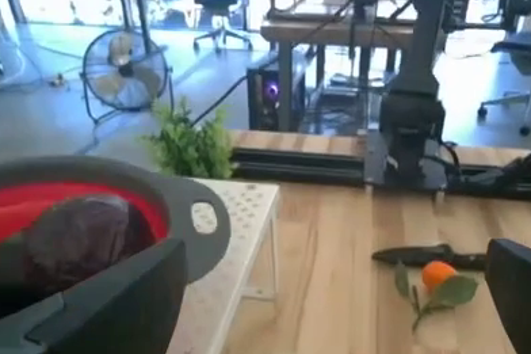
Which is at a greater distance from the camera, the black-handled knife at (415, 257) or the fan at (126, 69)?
the fan
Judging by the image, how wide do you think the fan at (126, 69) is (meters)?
0.58 m
